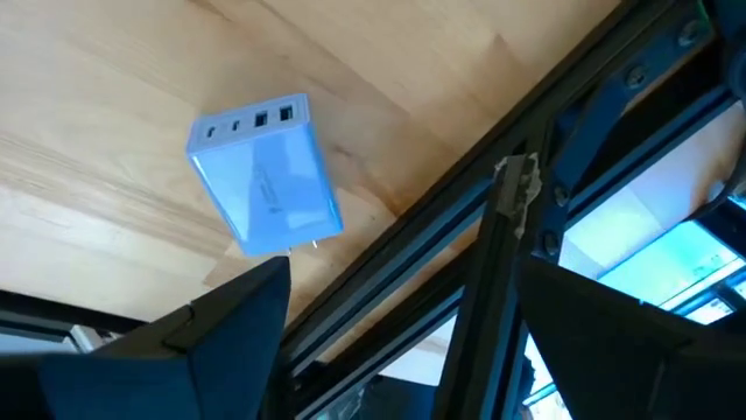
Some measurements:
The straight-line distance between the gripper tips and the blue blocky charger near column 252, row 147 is 7.0 cm.
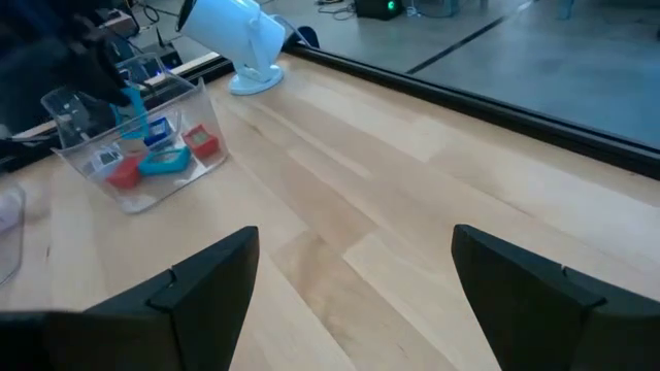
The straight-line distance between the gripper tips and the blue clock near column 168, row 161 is 39.5 cm.
